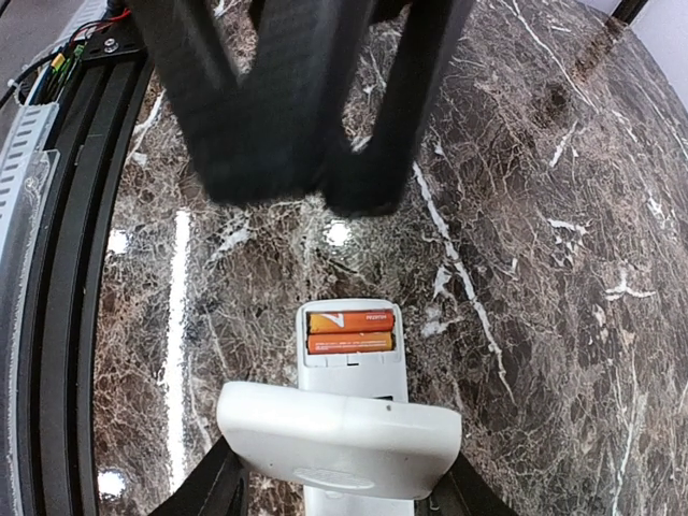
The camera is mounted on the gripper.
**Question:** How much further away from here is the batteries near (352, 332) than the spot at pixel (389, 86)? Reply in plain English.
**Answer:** Compared with the spot at pixel (389, 86), the batteries near (352, 332) is farther from the lens by 11.0 centimetres.

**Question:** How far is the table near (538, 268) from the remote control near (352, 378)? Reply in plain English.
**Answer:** The estimated distance from the remote control near (352, 378) to the table near (538, 268) is 14.8 centimetres.

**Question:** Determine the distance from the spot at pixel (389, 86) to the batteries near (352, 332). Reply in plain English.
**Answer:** The distance from the spot at pixel (389, 86) to the batteries near (352, 332) is 13.2 centimetres.

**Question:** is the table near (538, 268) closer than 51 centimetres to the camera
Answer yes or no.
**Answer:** yes

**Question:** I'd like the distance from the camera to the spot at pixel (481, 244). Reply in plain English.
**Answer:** The estimated depth of the spot at pixel (481, 244) from the camera is 22.3 centimetres.

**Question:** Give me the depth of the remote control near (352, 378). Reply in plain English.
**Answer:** From the viewpoint of this photo, the remote control near (352, 378) is 17.0 centimetres away.

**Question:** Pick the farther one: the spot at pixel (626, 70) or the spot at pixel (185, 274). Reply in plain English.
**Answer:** Of the spot at pixel (626, 70) and the spot at pixel (185, 274), the more remote from the camera is the spot at pixel (626, 70).

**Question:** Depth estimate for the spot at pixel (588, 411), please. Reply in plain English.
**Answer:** The distance between the lens and the spot at pixel (588, 411) is 19.1 centimetres.

